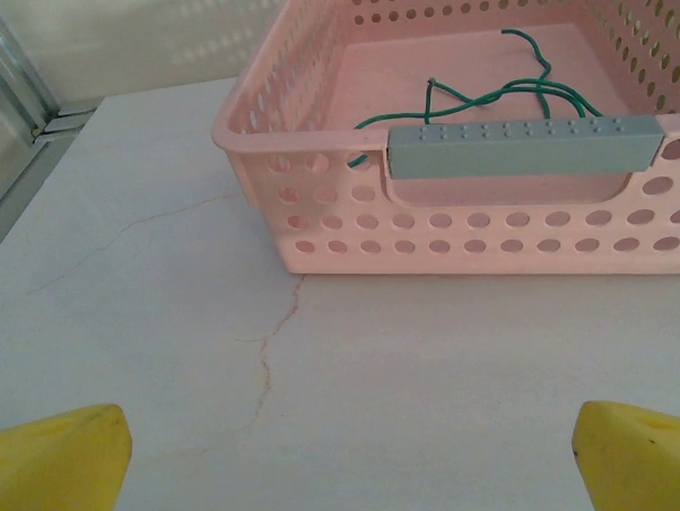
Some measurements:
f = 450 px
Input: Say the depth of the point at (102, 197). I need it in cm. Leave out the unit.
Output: 29.3
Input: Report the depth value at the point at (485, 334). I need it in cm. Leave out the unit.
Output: 18.2
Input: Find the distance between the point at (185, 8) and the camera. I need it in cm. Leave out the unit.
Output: 38.7
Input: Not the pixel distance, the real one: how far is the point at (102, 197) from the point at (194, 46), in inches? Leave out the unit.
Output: 7.7
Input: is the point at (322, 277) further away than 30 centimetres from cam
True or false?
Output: false
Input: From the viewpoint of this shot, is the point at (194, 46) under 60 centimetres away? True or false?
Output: true
